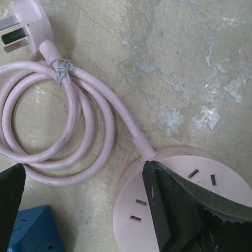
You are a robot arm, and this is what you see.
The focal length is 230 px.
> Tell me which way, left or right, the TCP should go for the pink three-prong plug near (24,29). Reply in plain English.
Relative to my fingers, the pink three-prong plug near (24,29) is on my left.
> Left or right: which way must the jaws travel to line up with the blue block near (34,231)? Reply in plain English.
To grasp the blue block near (34,231), the jaws have to slide left.
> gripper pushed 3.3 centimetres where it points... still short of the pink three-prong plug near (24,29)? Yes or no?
yes
